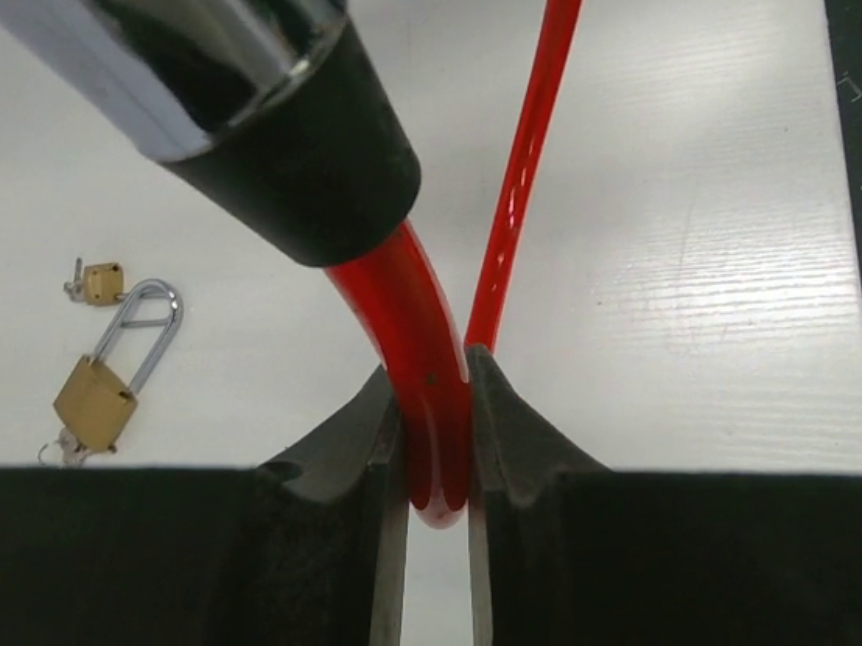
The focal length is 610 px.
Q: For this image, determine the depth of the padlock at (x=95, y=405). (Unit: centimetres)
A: 42.4 centimetres.
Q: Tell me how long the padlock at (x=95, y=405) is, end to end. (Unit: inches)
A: 5.0 inches.
